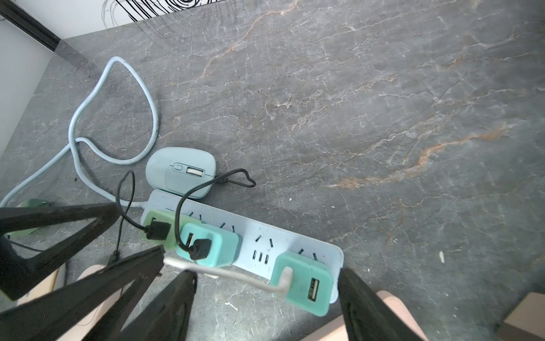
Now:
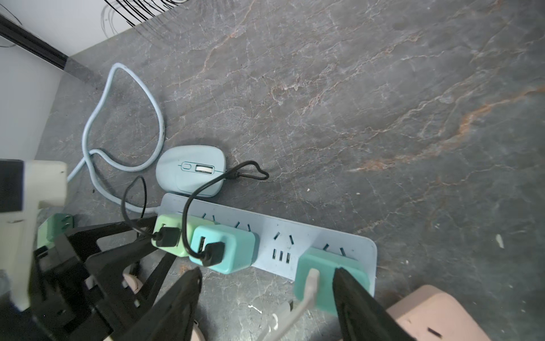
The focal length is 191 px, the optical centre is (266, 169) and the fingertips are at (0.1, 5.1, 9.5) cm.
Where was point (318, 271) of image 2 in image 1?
[292, 269]
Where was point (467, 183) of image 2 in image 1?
[421, 207]
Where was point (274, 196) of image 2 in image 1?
[259, 202]
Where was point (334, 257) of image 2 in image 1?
[307, 260]
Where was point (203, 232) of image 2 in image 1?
[191, 229]
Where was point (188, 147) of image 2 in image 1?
[181, 149]
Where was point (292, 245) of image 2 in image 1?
[271, 248]
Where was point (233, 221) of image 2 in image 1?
[218, 222]
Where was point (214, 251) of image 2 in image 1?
[201, 246]
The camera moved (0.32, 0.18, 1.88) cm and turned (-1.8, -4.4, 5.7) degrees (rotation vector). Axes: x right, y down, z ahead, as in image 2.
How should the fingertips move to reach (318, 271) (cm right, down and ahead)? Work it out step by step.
Match in image 1: (292, 269)
Lens distortion: small
Without the rotation = (292, 269) rotated by (1.8, 4.4, -5.7) degrees = (316, 259)
Shift in y = 259 − 271 = -12 px
Pixels from centre = 259 − 169 = 90 px
Depth = (focal length × move down − pixels from centre × move ahead) ÷ shift = (191 × 0.18 − 90 × 1.88) ÷ (-12) = (34.38 − 169.2) ÷ (-12) = -134.82 ÷ (-12) = 11.2 cm
Right of the camera ≈ 3.1 cm
Down from the camera ≈ 5.6 cm
From the fingertips = (right, down, depth) − fingertips = (3.1, 5.6, 11.2) − (0.1, 5.1, 9.5) = (3.0, 0.5, 1.7) cm
Between the fingers? maybe
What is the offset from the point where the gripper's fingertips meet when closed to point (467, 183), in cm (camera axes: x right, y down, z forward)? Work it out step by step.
Match in image 1: (421, 207)
Lens distortion: small
Without the rotation = (421, 207) rotated by (1.8, 4.4, -5.7) degrees = (449, 186)
Shift in x = 449 − 467 = -18 px
Pixels from centre = 449 − 266 = 183 px
Depth = (focal length × move right − pixels from centre × move ahead) ÷ shift = (191 × 0.32 − 183 × 1.88) ÷ (-18) = (61.12 − 344.04) ÷ (-18) = -282.92 ÷ (-18) = 15.7 cm
Right of the camera = (x − centre x) × depth ÷ focal length = (467 − 266) × 15.7 ÷ 191 = 16.5 cm
Down from the camera = (y − centre y) × depth ÷ focal length = (183 − 169) × 15.7 ÷ 191 = 1.2 cm
From the fingertips = (right, down, depth) − fingertips = (16.5, 1.2, 15.7) − (0.1, 5.1, 9.5) = (16.4, -3.9, 6.2) cm
Between the fingers? no
